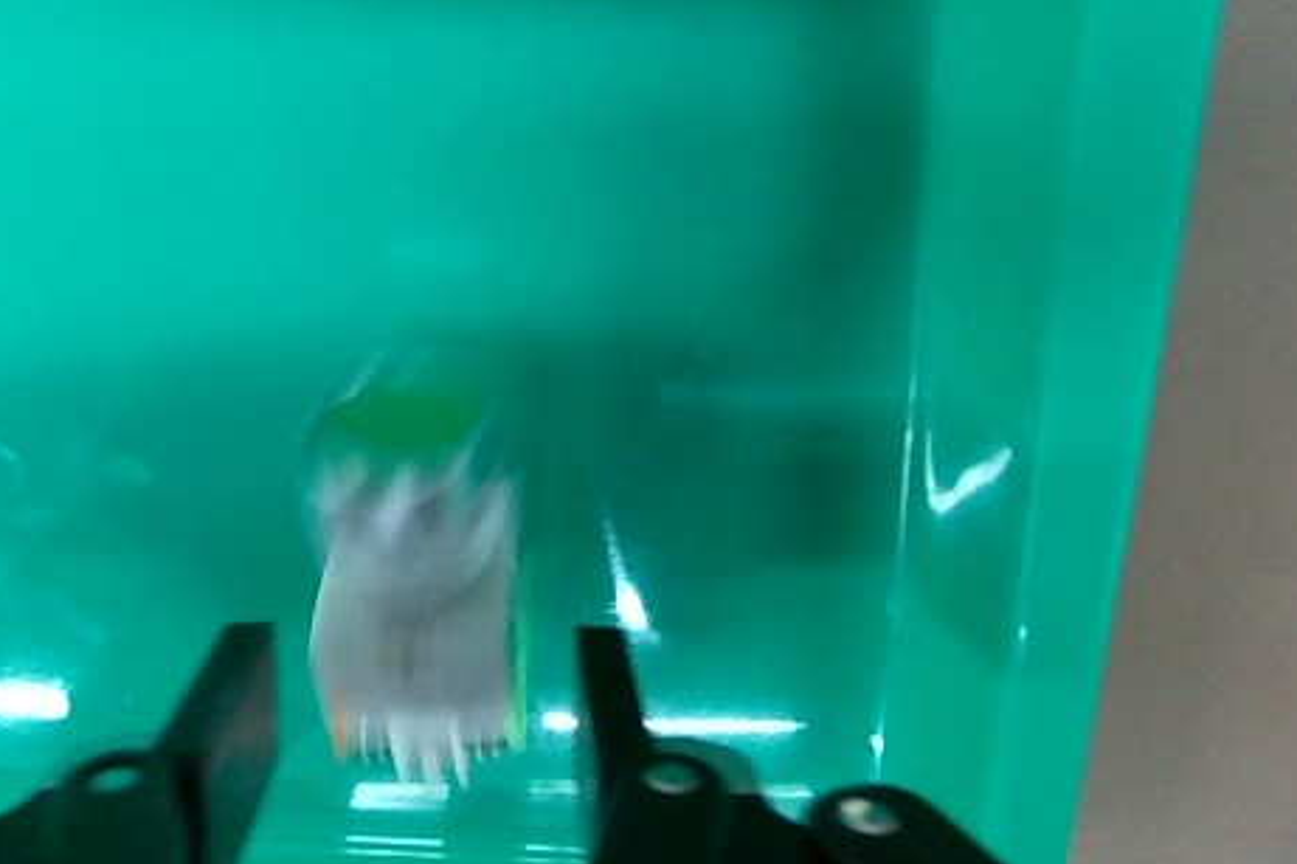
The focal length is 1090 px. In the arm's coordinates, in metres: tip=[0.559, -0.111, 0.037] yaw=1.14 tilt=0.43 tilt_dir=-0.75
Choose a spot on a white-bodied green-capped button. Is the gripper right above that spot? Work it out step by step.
White-bodied green-capped button: pixel (412, 558)
Where the gripper would land: (442, 597)
Gap right in the image ≈ -0.005 m
Gap up in the image ≈ 0.006 m
Image right, in the arm's axes = (cos(yaw), sin(yaw)) = (cos(1.14), sin(1.14)) = (0.418, 0.909)
Image up, in the arm's axes = (-sin(yaw), cos(yaw)) = (-0.909, 0.418)
Move = gap right × image right + gap up × image up = -0.005 × (0.418, 0.909) + 0.006 × (-0.909, 0.418) = (-0.008, -0.002) m
New position = tip + move = (0.559, -0.111) + (-0.008, -0.002) = (0.551, -0.113) m
Length of the move = √((-0.008)² + (-0.002)²) = 0.008 m
Lined up (within 0.02 m)? 0.008 < 0.02, so yes
